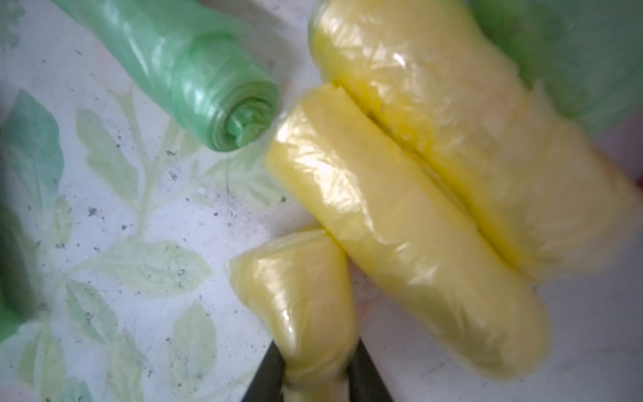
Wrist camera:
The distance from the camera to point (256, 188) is 10.3 centimeters.
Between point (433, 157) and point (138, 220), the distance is 13.0 centimeters.
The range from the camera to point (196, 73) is 6.5 centimeters.
